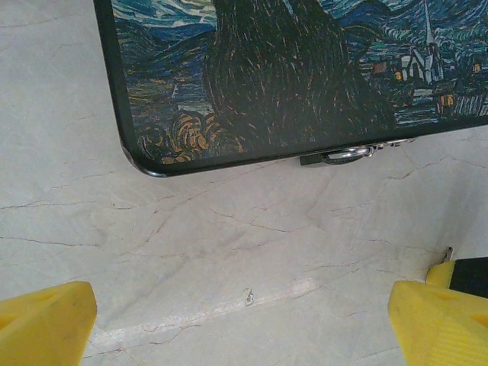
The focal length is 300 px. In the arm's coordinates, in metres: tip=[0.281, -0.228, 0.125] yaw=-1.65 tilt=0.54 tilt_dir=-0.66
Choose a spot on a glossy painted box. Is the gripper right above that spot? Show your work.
Glossy painted box: pixel (290, 69)
Where the gripper would land: (189, 237)
Gap right in the picture ≈ 0.026 m
Gap up in the picture ≈ 0.079 m
Picture right, in the arm's axes = (cos(yaw), sin(yaw)) = (cos(-1.65), sin(-1.65)) = (-0.079, -0.997)
Picture up, in the arm's axes = (-sin(yaw), cos(yaw)) = (0.997, -0.079)
Move = gap right × picture right + gap up × picture up = 0.026 × (-0.079, -0.997) + 0.079 × (0.997, -0.079) = (0.077, -0.032) m
New position = tip + move = (0.281, -0.228) + (0.077, -0.032) = (0.358, -0.260) m
Distance to move = √(0.077² + (-0.032)²) = 0.083 m
Lined up (within 0.02 m)? 0.083 ≥ 0.02, so no
